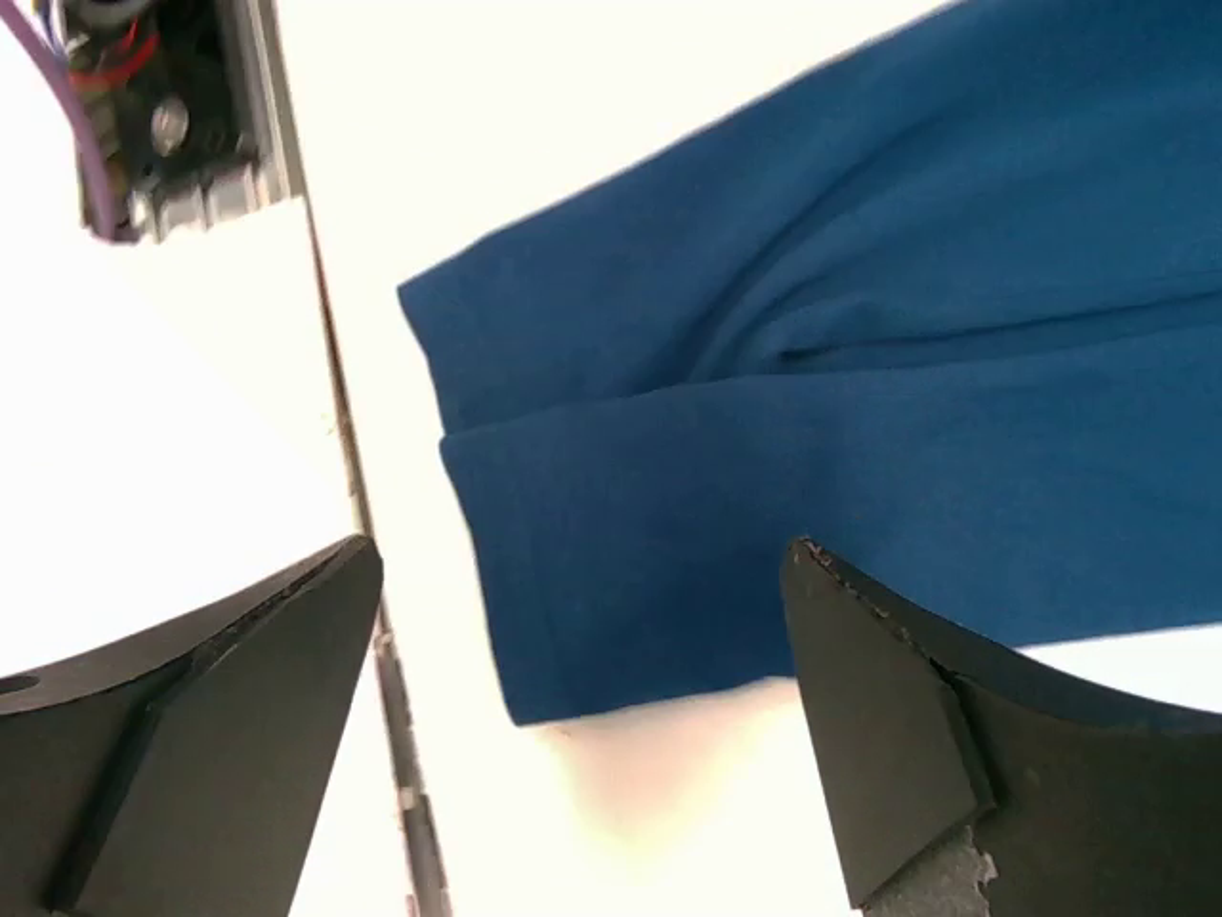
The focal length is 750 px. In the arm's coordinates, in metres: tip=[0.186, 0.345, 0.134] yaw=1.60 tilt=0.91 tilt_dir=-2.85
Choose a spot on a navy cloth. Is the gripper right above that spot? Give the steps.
Navy cloth: at (898, 319)
Spot straight below the gripper: (701, 512)
Gap right in the image ≈ 0.064 m
Gap up in the image ≈ 0.064 m
Image right, in the arm's axes = (cos(yaw), sin(yaw)) = (cos(1.60), sin(1.60)) = (-0.029, 1.000)
Image up, in the arm's axes = (-sin(yaw), cos(yaw)) = (-1.000, -0.029)
Move = gap right · image right + gap up · image up = 0.064 · (-0.029, 1.000) + 0.064 · (-1.000, -0.029) = (-0.066, 0.062) m
Goal = tip + move = (0.186, 0.345) + (-0.066, 0.062) = (0.120, 0.407) m
Length of the move = √((-0.066)² + 0.062²) = 0.091 m
Lined up (within 0.02 m)? 0.091 ≥ 0.02, so no
